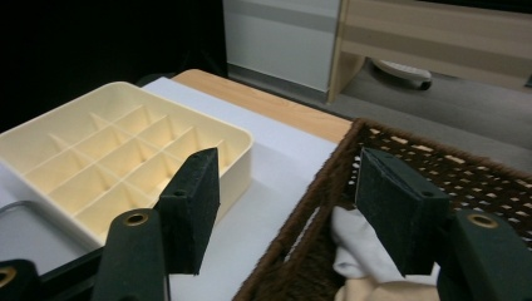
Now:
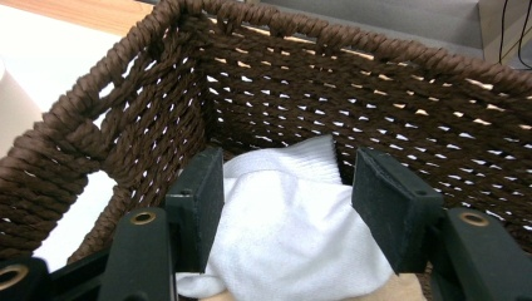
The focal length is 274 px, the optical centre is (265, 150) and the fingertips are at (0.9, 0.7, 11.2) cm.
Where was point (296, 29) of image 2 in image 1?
[422, 144]
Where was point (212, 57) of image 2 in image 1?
[366, 148]
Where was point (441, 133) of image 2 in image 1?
[505, 209]
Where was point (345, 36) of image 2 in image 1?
[448, 151]
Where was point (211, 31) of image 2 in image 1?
[371, 137]
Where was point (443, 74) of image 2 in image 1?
[503, 175]
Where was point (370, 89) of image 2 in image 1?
[459, 178]
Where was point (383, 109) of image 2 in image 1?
[466, 190]
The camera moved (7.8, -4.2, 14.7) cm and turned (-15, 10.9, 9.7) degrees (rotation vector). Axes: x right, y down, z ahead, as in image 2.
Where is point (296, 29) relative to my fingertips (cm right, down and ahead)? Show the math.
Match in image 1: (422, 144)
Lens distortion: small
Corrected for the turn = (422, 144) rotated by (15, -10.9, -9.7) degrees = (356, 52)
Shift in x = 356 - 296 = 60 px
Pixels from centre = 356 - 265 = 91 px
Depth = (focal length · move right - pixels from centre · move ahead) / shift = (274 · 7.8 - 91 · 14.7) / 60 = (2137.2 - 1337.7) / 60 = 799.5 / 60 = 13.3 cm
Right of the camera = (x - centre x) · depth / focal length = (296 - 265) · 13.3 / 274 = 1.5 cm
Down from the camera = (y - centre y) · depth / focal length = (29 - 150) · 13.3 / 274 = -5.9 cm
From the fingertips = (right, down, depth) - fingertips = (1.5, -5.9, 13.3) - (0.9, 0.7, 11.2) = (0.6, -6.6, 2.1) cm
Between the fingers? no
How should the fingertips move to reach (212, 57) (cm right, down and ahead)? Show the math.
Match in image 1: (366, 148)
Lens distortion: small
Corrected for the turn = (366, 148) rotated by (15, -10.9, -9.7) degrees = (305, 64)
Shift in x = 305 - 212 = 93 px
Pixels from centre = 305 - 265 = 40 px
Depth = (focal length · move right - pixels from centre · move ahead) / shift = (274 · 7.8 - 40 · 14.7) / 93 = (2137.2 - 588) / 93 = 1549.2 / 93 = 16.7 cm
Right of the camera = (x - centre x) · depth / focal length = (212 - 265) · 16.7 / 274 = -3.2 cm
Down from the camera = (y - centre y) · depth / focal length = (57 - 150) · 16.7 / 274 = -5.7 cm
From the fingertips = (right, down, depth) - fingertips = (-3.2, -5.7, 16.7) - (0.9, 0.7, 11.2) = (-4.1, -6.4, 5.5) cm
Between the fingers? no
